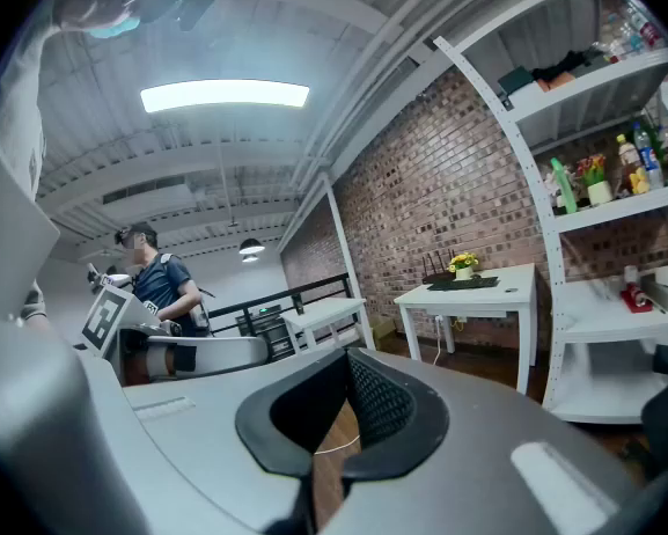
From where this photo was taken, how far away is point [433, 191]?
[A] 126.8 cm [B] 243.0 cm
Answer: A
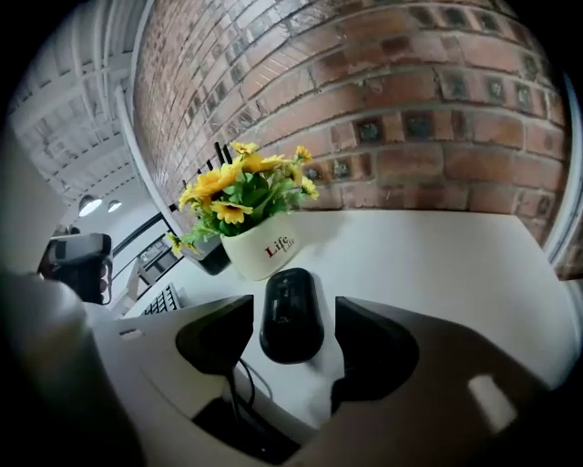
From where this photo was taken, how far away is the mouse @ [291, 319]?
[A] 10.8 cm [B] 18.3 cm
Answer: A
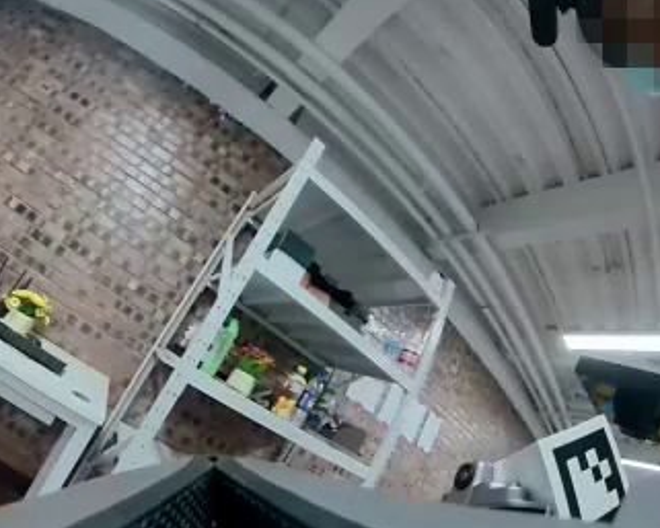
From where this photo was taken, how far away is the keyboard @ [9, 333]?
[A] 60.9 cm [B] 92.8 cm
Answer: A
